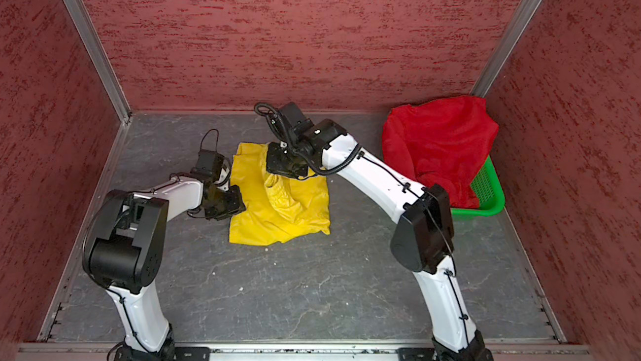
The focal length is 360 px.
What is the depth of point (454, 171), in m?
1.029
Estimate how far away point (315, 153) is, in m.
0.670
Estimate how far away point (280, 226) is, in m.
0.935
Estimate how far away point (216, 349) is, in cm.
78.3
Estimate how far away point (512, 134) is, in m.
1.039
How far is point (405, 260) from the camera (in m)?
0.598
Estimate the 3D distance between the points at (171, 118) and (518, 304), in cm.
111.8
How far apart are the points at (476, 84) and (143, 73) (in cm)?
108.5
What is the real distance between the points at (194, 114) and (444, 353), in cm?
97.1
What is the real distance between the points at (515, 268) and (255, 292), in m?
0.656
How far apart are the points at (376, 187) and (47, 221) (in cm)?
78.1
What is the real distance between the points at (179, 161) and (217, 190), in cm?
31.4
